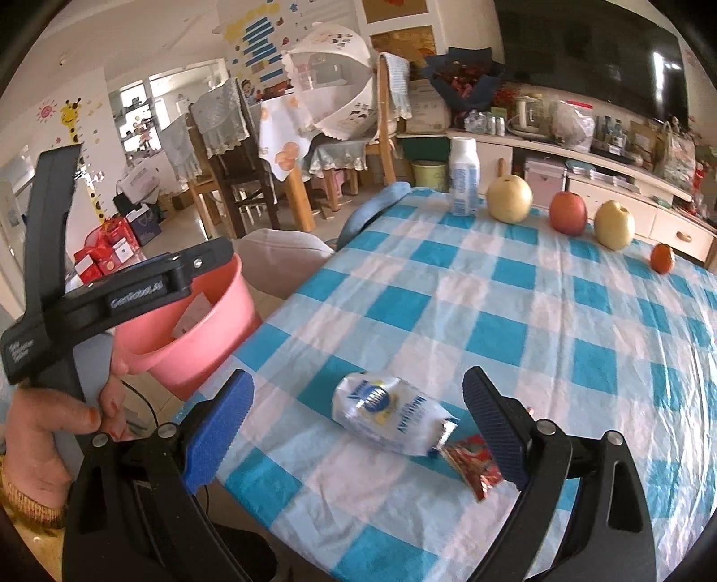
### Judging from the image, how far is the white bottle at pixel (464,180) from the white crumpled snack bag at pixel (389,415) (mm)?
378 mm

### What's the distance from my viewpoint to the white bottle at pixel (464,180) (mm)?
401 mm

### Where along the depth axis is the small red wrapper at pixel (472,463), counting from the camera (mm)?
151 mm

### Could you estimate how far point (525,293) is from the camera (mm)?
282 mm

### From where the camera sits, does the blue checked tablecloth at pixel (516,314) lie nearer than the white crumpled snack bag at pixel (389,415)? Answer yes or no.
no

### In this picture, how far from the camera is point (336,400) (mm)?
205 mm

